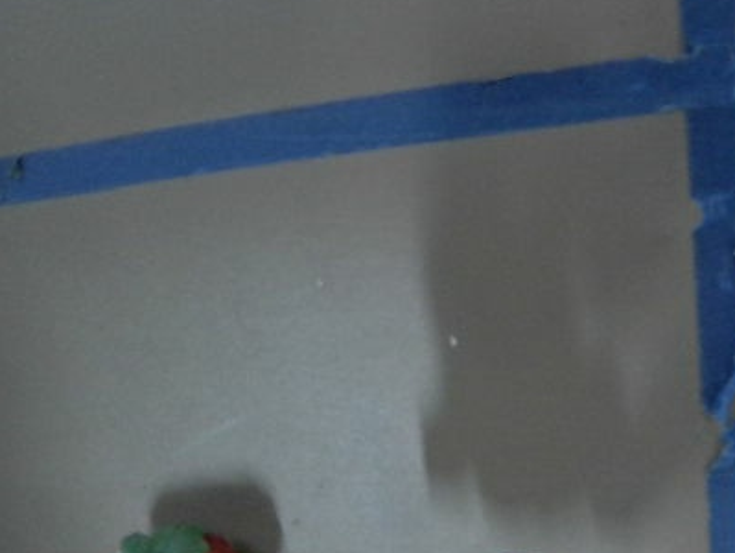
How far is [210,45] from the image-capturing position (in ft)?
0.553

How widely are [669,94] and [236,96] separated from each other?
81 mm

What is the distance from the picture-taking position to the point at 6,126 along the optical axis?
18.3 centimetres

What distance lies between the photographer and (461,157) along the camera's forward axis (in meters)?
0.162

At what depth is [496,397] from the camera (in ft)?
0.559

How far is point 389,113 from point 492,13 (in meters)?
0.026

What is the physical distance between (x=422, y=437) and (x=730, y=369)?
0.202 ft

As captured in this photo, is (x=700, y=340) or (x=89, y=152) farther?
(x=89, y=152)

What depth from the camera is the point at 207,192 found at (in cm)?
17.6

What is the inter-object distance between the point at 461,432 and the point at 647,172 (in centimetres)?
6.2

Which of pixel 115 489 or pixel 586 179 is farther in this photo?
pixel 115 489

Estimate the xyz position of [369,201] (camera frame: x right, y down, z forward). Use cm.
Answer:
(0.0, -1.4, 16.8)

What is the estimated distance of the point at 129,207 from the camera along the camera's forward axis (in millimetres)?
181

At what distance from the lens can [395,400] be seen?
0.176 m

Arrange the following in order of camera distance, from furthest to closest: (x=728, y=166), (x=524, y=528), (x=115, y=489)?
1. (x=115, y=489)
2. (x=524, y=528)
3. (x=728, y=166)

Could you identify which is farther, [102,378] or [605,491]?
[102,378]

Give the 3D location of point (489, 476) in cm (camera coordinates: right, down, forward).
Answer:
(2.5, 4.1, 17.5)

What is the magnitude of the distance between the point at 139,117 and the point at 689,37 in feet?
0.345

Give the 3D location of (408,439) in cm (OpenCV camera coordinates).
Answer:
(0.8, 3.4, 17.7)

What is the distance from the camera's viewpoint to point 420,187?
0.542 ft

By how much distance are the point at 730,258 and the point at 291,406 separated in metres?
0.092

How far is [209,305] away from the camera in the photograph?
18.1 centimetres

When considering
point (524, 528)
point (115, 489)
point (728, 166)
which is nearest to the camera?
point (728, 166)
